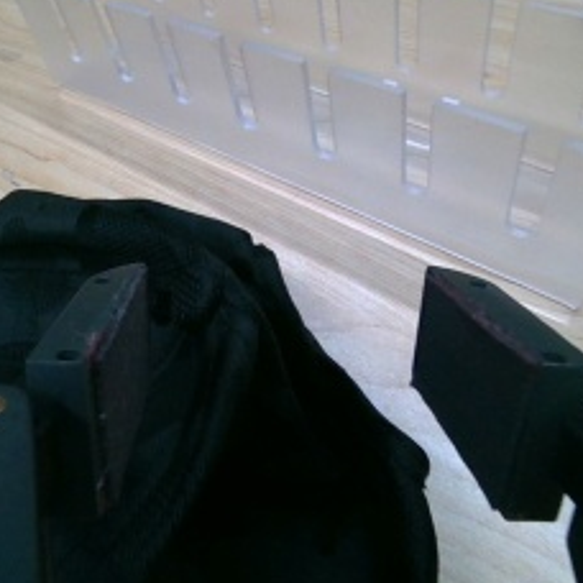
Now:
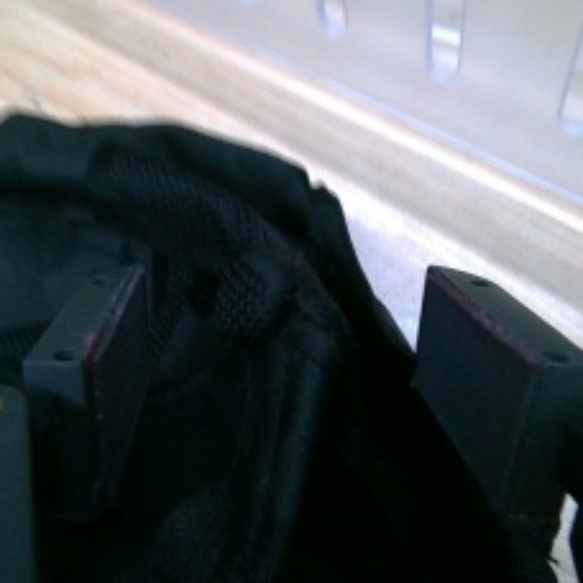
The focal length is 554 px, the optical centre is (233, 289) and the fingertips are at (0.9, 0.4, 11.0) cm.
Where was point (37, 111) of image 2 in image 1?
[20, 187]
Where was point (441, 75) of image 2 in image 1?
[325, 154]
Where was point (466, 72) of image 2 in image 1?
[341, 152]
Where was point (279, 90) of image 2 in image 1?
[212, 169]
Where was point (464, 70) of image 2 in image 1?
[339, 150]
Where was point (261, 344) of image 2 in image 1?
[202, 327]
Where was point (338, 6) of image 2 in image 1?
[249, 105]
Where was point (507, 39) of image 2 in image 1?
[361, 127]
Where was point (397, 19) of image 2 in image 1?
[290, 113]
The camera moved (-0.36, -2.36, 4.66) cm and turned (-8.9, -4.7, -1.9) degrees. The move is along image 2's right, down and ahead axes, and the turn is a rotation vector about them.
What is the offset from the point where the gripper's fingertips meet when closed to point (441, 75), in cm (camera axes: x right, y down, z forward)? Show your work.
Match in image 1: (325, 154)
Lens distortion: small
Corrected for the turn = (325, 154) rotated by (8.9, 4.7, 1.9) degrees = (385, 59)
Disparity in x = 385 - 441 = -56 px
Pixels from centre = 385 - 233 = 152 px
Depth = (focal length * move right - pixels from centre * move ahead) / disparity = (554 * (-0.36) - 152 * 4.66) / (-56) = (-199.44 - 708.32) / (-56) = -907.76 / (-56) = 16.2 cm
Right of the camera = (x - centre x) * depth / focal length = (441 - 233) * 16.2 / 554 = 6.1 cm
Down from the camera = (y - centre y) * depth / focal length = (75 - 289) * 16.2 / 554 = -6.3 cm
Offset = (right, down, depth) - fingertips = (6.1, -6.3, 16.2) - (0.9, 0.4, 11.0) = (5.2, -6.7, 5.2) cm
Between the fingers? no
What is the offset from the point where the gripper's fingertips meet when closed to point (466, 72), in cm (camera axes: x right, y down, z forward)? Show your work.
Match in image 1: (341, 152)
Lens distortion: small
Corrected for the turn = (341, 152) rotated by (8.9, 4.7, 1.9) degrees = (403, 57)
Disparity in x = 403 - 466 = -63 px
Pixels from centre = 403 - 233 = 170 px
Depth = (focal length * move right - pixels from centre * move ahead) / disparity = (554 * (-0.36) - 170 * 4.66) / (-63) = (-199.44 - 792.2) / (-63) = -991.64 / (-63) = 15.7 cm
Right of the camera = (x - centre x) * depth / focal length = (466 - 233) * 15.7 / 554 = 6.6 cm
Down from the camera = (y - centre y) * depth / focal length = (72 - 289) * 15.7 / 554 = -6.1 cm
Offset = (right, down, depth) - fingertips = (6.6, -6.1, 15.7) - (0.9, 0.4, 11.0) = (5.7, -6.5, 4.7) cm
Between the fingers? no
